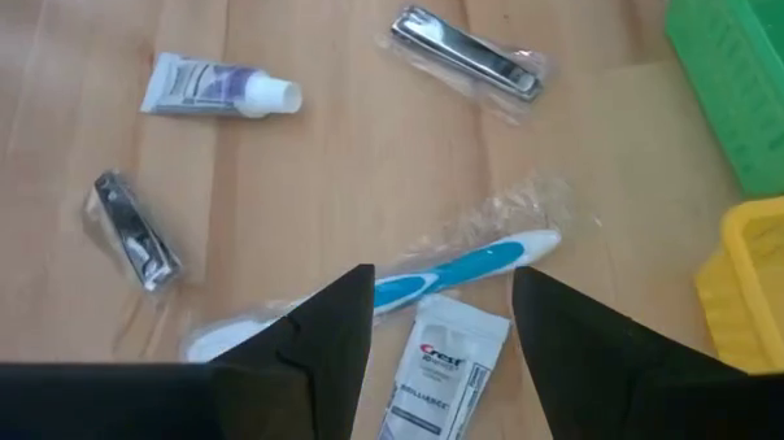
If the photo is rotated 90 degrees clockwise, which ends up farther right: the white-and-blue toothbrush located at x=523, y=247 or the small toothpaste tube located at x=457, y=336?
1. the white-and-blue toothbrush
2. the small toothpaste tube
1
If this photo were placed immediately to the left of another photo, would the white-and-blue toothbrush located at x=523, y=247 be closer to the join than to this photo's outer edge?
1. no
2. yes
2
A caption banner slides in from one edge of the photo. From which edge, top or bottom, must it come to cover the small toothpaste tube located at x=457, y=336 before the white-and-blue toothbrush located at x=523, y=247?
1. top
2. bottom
2
